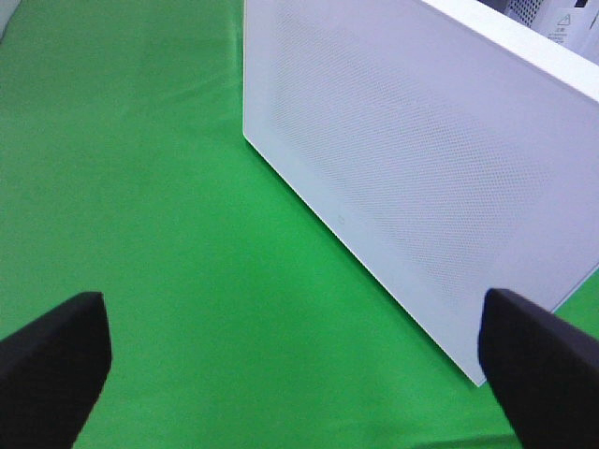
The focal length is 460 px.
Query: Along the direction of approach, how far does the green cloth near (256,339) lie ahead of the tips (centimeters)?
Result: Approximately 20.9 cm.
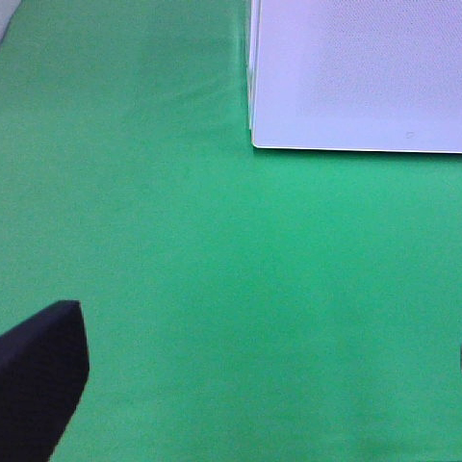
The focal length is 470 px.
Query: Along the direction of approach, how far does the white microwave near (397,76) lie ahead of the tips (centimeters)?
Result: Approximately 35.2 cm.
